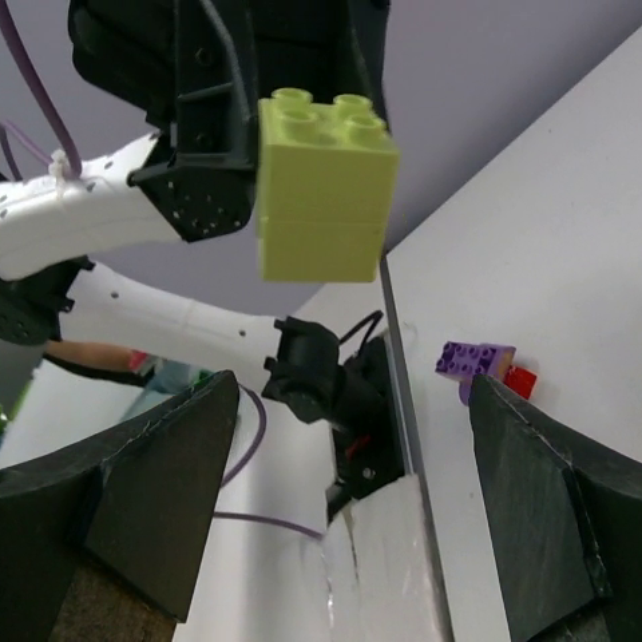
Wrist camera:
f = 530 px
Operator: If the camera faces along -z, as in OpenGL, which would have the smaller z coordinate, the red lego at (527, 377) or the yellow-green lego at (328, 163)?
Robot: the red lego
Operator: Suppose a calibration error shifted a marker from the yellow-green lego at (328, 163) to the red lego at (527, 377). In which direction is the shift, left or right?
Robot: right
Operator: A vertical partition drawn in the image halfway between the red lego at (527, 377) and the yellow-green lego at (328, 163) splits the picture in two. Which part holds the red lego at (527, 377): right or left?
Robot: right
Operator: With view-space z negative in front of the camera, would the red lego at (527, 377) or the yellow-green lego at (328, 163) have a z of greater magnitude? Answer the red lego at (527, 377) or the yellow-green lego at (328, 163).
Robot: the red lego
